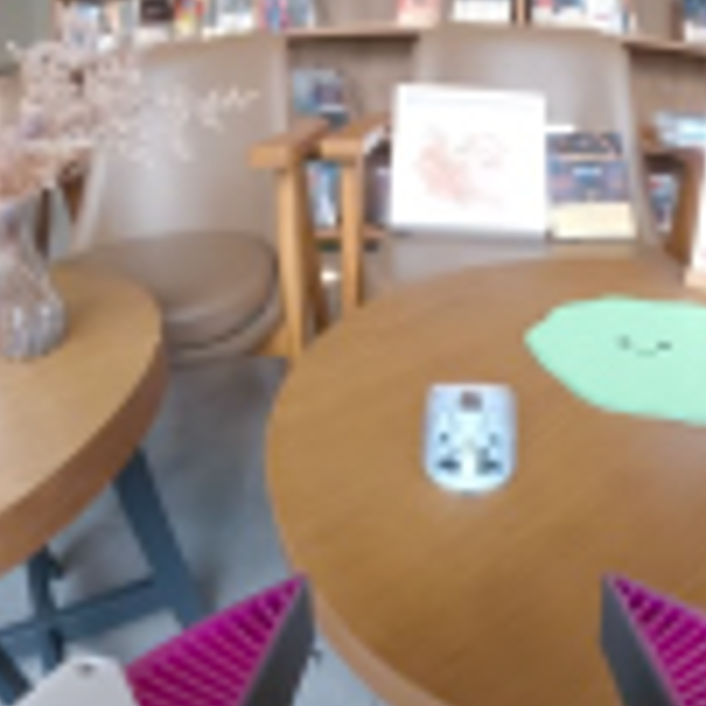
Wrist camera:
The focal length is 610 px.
pixel (x=520, y=366) vs pixel (x=101, y=667) nearer: Pixel (x=101, y=667)
the round wooden table @ (x=534, y=625) vs pixel (x=548, y=17) nearer: The round wooden table @ (x=534, y=625)
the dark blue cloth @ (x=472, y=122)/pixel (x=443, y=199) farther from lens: Not in view
light green round mat (x, y): (x=667, y=366)
